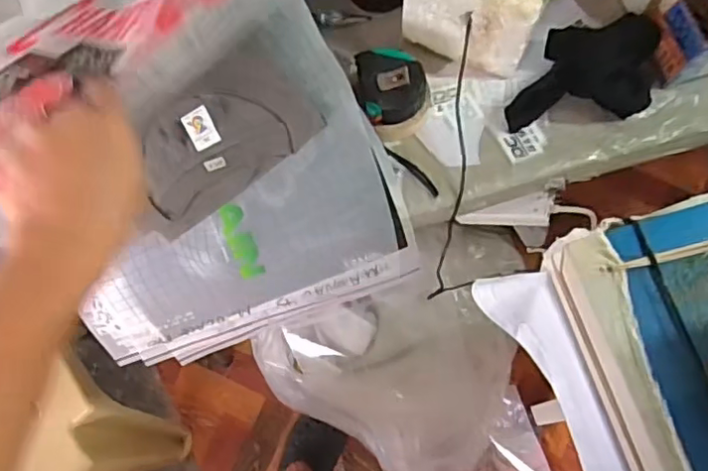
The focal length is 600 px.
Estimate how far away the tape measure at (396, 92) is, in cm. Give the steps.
Opposite edges: (390, 49), (390, 126)
Actual size: about 8.5 cm
Size in pixels = 126 - 49 = 77 px
Depth = focal length * actual size / size in pixels = 600 * 8.5 / 77 = 66.2 cm
